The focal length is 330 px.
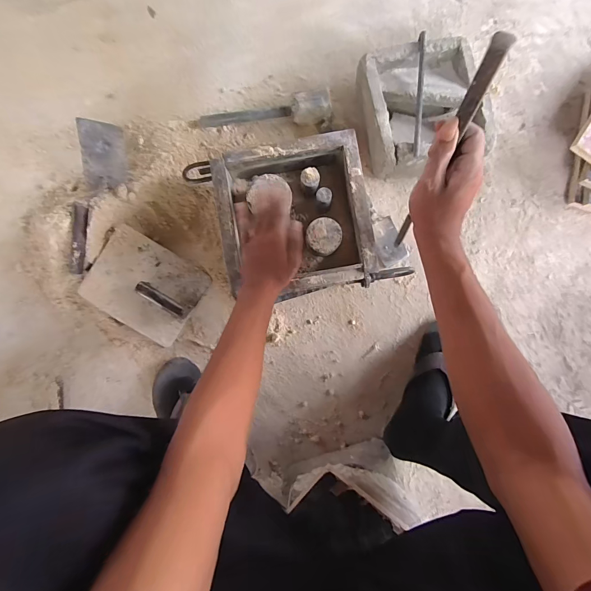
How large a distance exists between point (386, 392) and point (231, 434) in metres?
0.42

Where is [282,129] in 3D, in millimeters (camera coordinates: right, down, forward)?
(-27, -340, 681)

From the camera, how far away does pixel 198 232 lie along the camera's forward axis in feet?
2.23

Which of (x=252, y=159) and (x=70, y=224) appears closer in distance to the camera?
(x=252, y=159)

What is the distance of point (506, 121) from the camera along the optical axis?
2.199ft

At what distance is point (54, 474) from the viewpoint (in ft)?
0.81

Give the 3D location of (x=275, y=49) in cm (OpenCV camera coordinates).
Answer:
(-4.1, -51.1, 69.0)

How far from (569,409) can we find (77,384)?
0.97 meters

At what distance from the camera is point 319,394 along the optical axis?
26.04 inches

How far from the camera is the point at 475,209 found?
66.7cm

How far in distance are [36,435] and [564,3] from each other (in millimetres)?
1086

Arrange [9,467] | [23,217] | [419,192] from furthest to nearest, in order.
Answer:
[23,217], [419,192], [9,467]

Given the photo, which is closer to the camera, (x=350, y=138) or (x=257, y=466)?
(x=350, y=138)

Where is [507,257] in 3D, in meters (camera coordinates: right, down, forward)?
(0.421, -0.075, 0.660)

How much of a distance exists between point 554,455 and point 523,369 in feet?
0.25

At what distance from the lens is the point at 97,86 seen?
0.75m

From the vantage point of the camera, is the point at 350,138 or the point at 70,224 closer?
the point at 350,138

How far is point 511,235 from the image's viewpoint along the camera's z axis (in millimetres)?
661

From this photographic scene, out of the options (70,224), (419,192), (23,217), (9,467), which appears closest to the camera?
(9,467)

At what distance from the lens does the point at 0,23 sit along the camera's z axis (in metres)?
0.76

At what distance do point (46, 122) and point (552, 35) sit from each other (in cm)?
107.8

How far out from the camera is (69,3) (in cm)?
75.9

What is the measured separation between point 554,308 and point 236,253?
0.62 m
